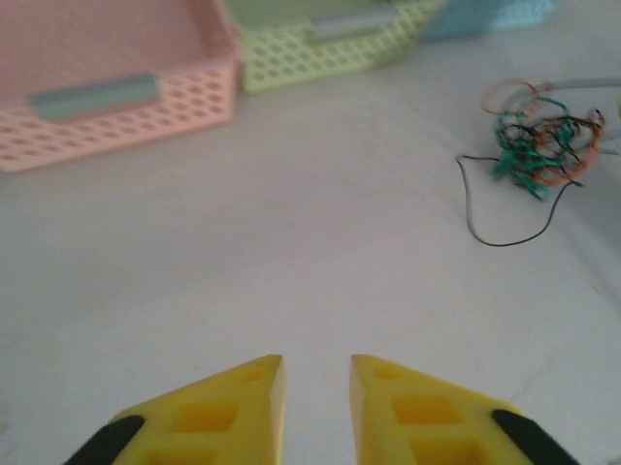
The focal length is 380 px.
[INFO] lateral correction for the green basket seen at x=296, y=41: left
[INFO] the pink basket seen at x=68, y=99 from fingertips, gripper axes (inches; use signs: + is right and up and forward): (-6.3, 1.7, 7.4)
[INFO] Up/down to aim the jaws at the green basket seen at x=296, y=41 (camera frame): up
